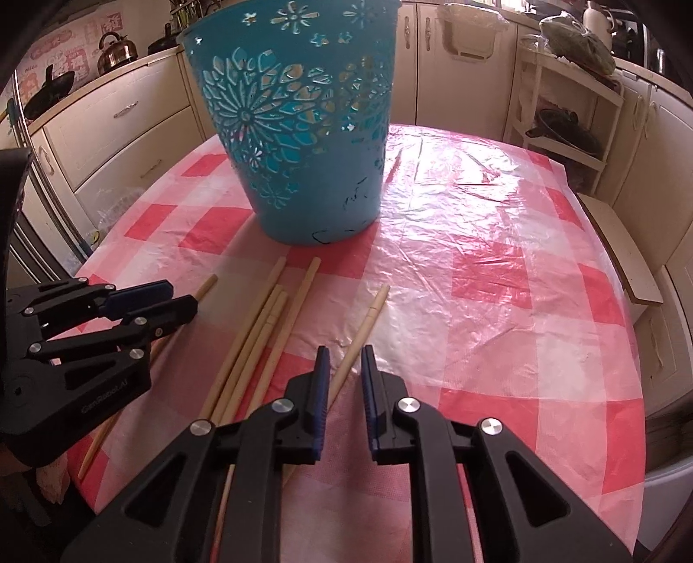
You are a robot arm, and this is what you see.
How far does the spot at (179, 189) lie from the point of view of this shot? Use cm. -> 26
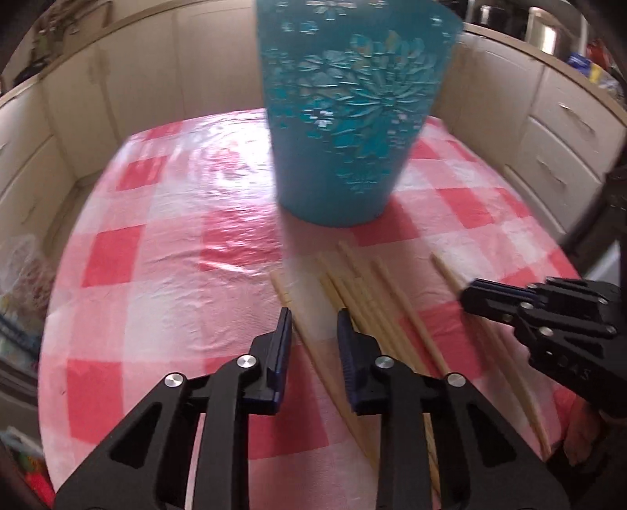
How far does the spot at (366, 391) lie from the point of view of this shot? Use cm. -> 7
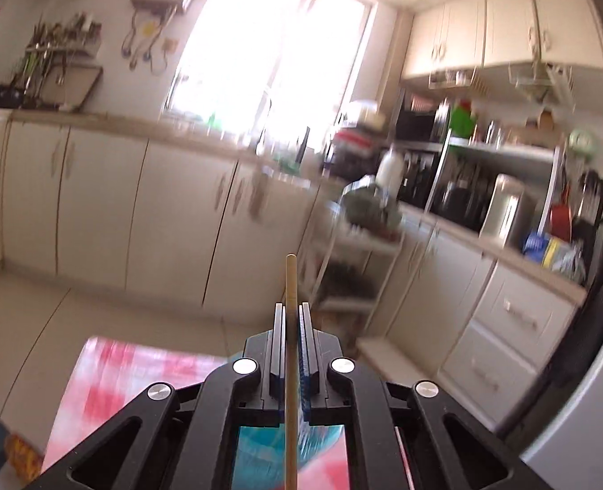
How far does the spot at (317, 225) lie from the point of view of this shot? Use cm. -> 114
